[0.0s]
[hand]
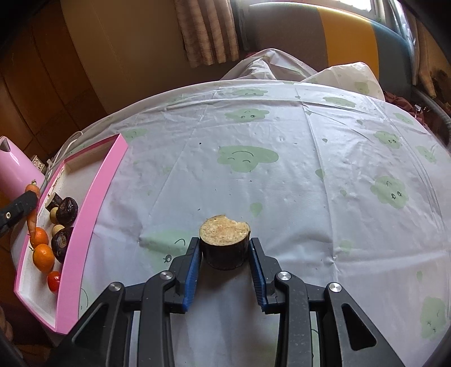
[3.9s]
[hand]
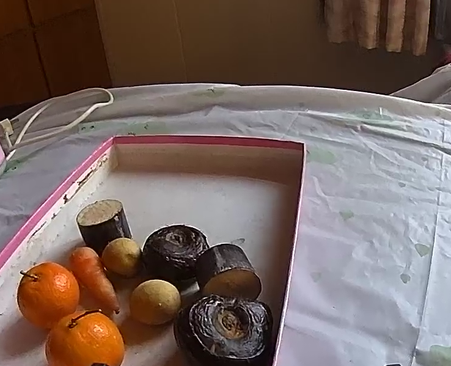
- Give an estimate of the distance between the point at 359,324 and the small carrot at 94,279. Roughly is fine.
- About 16 cm.
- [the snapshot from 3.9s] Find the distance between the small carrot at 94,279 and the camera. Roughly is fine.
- About 21 cm.
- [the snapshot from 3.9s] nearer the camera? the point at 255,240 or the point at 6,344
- The point at 6,344.
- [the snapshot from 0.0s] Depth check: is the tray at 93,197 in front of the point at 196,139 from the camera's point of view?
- Yes.
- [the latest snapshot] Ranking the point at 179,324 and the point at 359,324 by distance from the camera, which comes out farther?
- The point at 359,324.
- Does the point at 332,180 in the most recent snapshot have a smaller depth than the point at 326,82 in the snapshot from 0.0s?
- Yes.
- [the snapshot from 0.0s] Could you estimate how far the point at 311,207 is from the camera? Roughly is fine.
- About 14 cm.
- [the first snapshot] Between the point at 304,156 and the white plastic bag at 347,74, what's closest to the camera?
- The point at 304,156.
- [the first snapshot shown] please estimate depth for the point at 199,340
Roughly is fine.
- About 9 cm.
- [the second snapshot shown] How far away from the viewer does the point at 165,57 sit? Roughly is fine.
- About 159 cm.
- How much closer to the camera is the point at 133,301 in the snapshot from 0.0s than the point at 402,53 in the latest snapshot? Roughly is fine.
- 101 cm.
